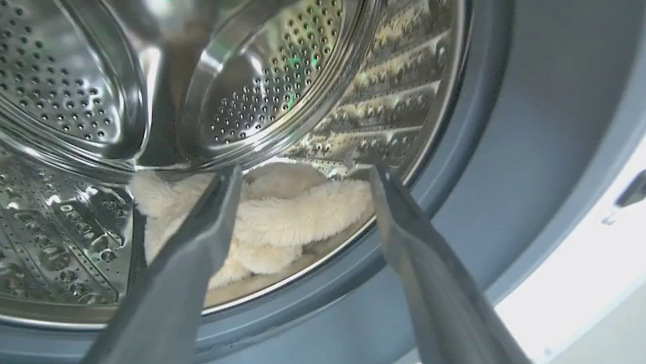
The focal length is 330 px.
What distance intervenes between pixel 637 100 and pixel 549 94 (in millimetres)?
35

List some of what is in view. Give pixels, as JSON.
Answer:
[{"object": "plush toy", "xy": [294, 224]}, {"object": "steel drum", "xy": [21, 55]}, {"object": "grey gasket", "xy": [522, 89]}]

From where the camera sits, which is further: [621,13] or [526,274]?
[526,274]

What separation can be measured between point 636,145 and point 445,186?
0.342 ft

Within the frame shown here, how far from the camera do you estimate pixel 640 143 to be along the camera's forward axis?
0.122 metres

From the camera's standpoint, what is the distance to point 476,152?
0.190 m

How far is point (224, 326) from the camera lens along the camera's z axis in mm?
249

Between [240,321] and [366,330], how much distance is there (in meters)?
0.095

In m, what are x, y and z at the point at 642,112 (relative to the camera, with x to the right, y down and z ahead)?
(0.105, -0.022, 0.105)

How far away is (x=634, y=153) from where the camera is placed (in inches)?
4.95

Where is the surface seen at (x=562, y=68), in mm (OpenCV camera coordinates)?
(93, -44, 125)

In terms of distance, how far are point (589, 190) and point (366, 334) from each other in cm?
15.5

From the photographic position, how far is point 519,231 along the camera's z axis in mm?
164

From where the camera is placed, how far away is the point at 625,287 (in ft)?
0.676

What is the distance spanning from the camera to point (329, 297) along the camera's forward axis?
25.5cm

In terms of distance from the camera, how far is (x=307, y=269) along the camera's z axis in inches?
10.63

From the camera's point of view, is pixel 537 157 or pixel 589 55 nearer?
pixel 589 55

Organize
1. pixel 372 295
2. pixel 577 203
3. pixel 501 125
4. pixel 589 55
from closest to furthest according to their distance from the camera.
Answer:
pixel 589 55 < pixel 577 203 < pixel 501 125 < pixel 372 295
